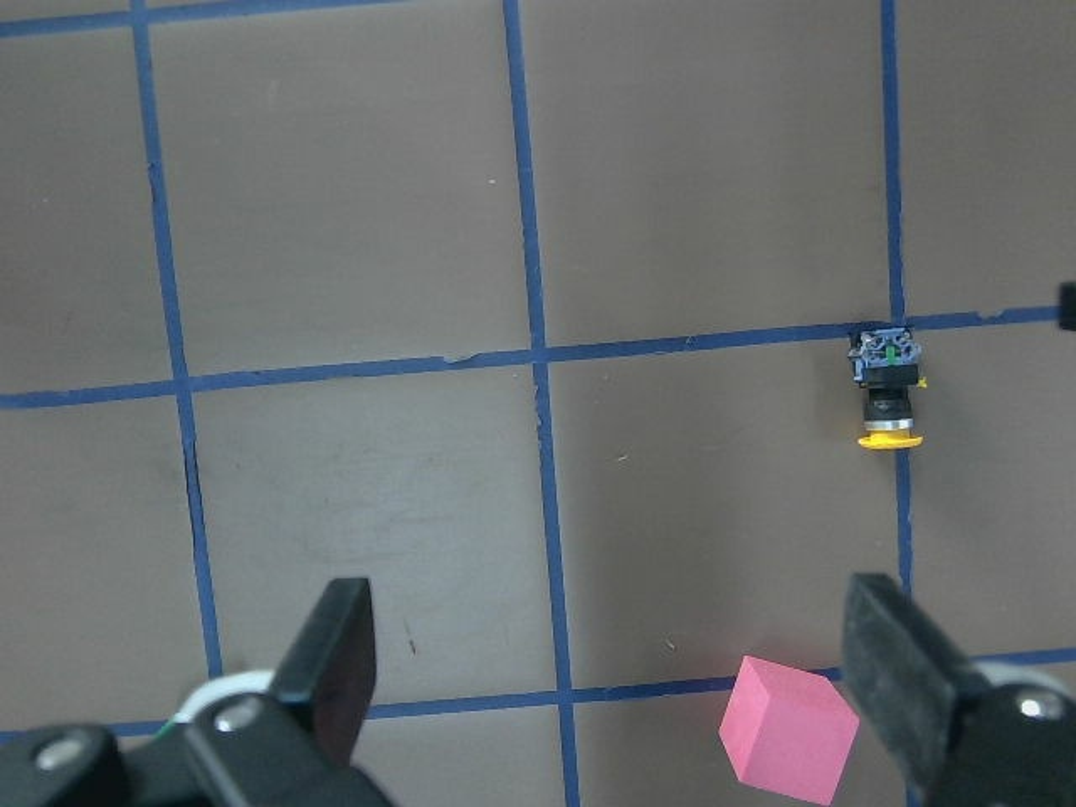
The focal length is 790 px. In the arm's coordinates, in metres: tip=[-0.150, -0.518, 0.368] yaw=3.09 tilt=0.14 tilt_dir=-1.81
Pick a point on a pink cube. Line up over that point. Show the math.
Pink cube: pixel (791, 727)
Spot straight below the gripper: (568, 419)
Gap right in the image ≈ 0.131 m
Gap up in the image ≈ -0.184 m
Image right, in the arm's axes = (cos(yaw), sin(yaw)) = (cos(3.09), sin(3.09)) = (-0.999, 0.052)
Image up, in the arm's axes = (-sin(yaw), cos(yaw)) = (-0.052, -0.999)
Move = gap right × image right + gap up × image up = 0.131 × (-0.999, 0.052) + (-0.184) × (-0.052, -0.999) = (-0.121, 0.191) m
New position = tip + move = (-0.150, -0.518) + (-0.121, 0.191) = (-0.271, -0.327) m
Length of the move = √((-0.121)² + 0.191²) = 0.226 m
Lined up to begin with (within 0.02 m)? 0.226 ≥ 0.02, so no
